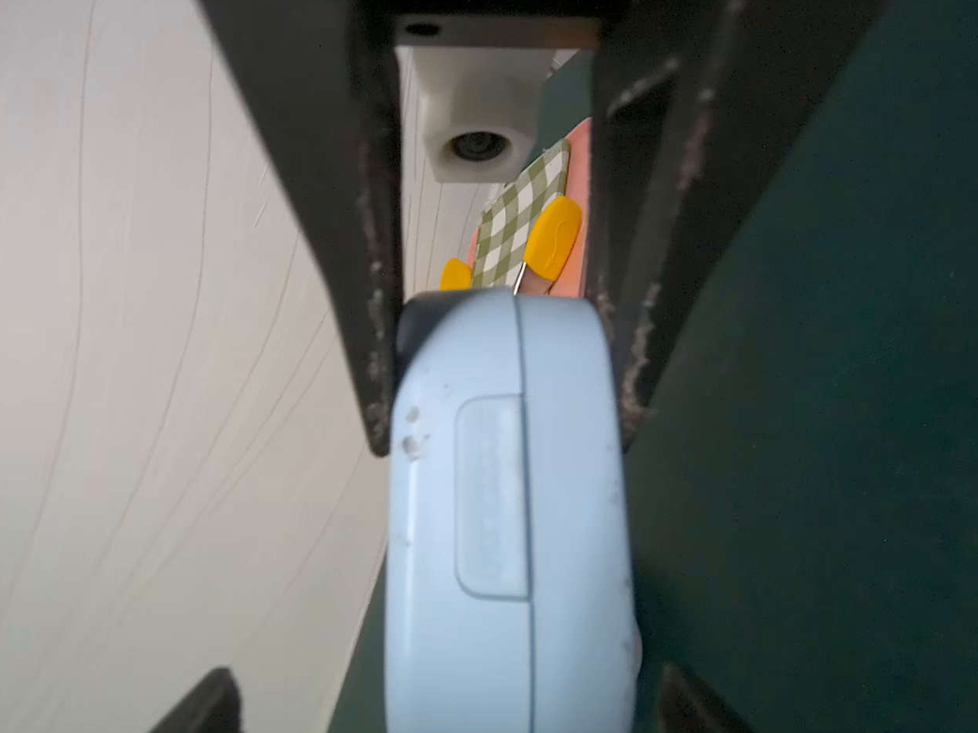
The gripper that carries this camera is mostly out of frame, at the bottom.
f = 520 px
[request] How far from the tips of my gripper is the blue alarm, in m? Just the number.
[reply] 0.031
